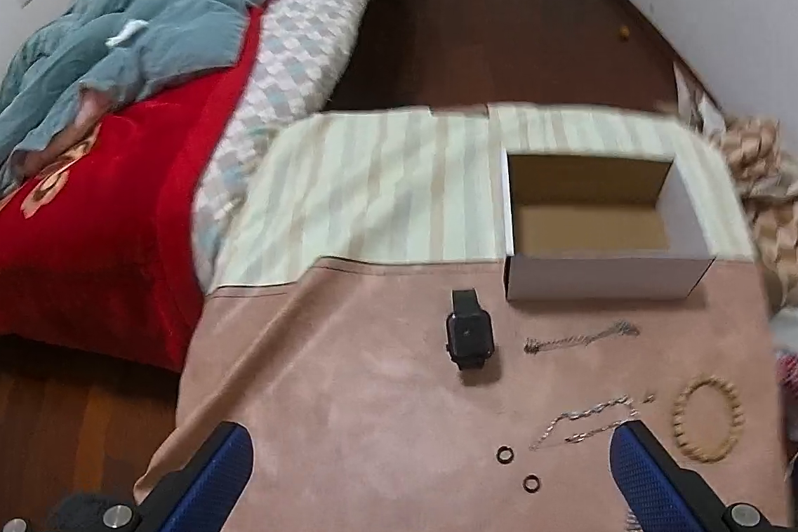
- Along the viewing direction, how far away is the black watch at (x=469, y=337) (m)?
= 0.317
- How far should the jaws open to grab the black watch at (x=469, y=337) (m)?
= 0.035
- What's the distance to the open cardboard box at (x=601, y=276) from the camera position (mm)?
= 336
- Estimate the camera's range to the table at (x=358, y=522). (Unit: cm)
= 29.6
